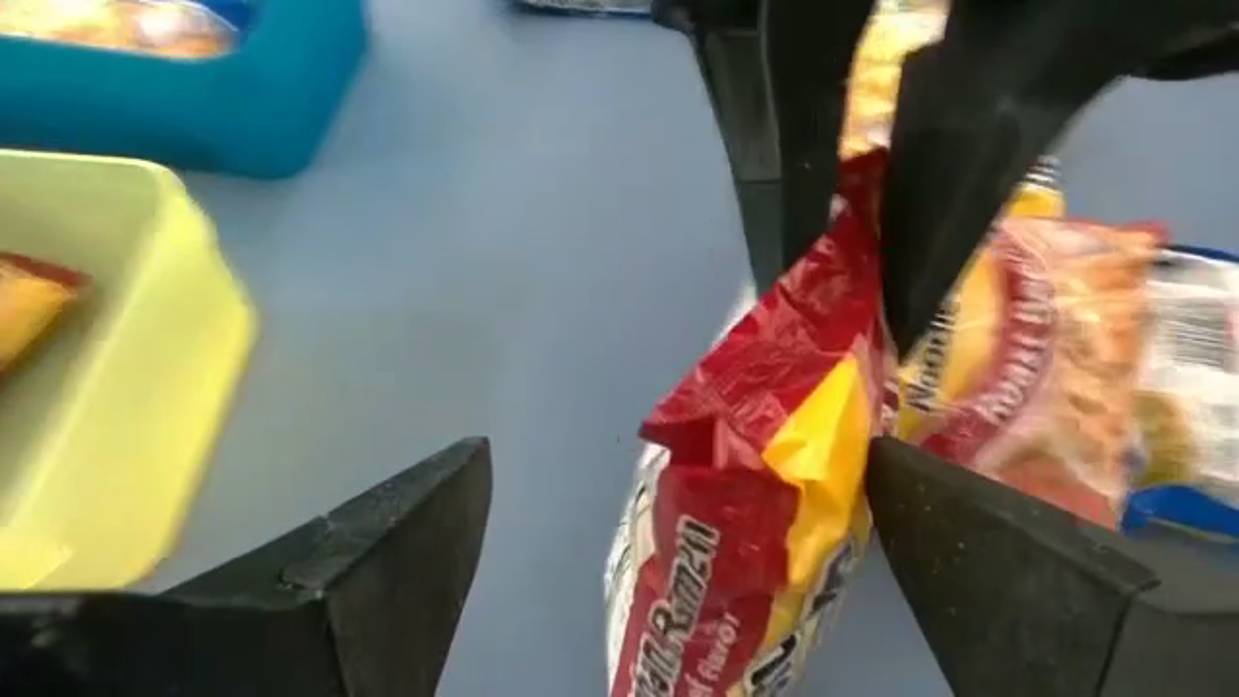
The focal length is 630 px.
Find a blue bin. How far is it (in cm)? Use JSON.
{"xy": [229, 115], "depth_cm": 23.6}
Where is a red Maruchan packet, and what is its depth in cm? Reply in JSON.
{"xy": [742, 535], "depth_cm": 8.6}
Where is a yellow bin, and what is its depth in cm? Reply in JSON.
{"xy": [119, 390], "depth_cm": 16.8}
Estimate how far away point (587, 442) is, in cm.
22.2
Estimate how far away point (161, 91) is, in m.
0.227
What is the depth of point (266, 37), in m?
0.226
